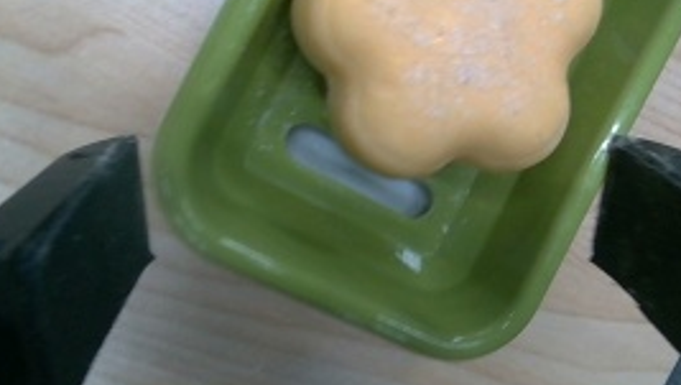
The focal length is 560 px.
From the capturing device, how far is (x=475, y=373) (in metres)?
0.172

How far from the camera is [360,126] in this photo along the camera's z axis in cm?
10.9

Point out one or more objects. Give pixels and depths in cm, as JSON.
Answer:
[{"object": "green soap dish", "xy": [465, 263], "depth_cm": 14.7}]

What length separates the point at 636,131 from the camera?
0.545 ft

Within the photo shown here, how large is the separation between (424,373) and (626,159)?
0.102 m

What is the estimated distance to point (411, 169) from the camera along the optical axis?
11.3cm

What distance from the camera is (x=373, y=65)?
10.5 cm

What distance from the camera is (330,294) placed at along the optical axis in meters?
0.117

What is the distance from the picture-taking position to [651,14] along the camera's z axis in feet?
0.414

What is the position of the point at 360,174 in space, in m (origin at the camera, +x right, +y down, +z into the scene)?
(0.005, -0.005, 0.144)

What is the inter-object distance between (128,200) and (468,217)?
0.092 metres

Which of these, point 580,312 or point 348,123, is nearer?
point 348,123

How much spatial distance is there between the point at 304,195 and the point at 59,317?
0.082 m

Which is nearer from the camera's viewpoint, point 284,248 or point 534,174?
point 284,248

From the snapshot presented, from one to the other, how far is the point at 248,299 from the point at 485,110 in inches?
3.36

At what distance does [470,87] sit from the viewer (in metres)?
0.108

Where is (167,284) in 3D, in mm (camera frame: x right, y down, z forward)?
(-47, 25, 152)

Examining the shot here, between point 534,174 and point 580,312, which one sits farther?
point 580,312
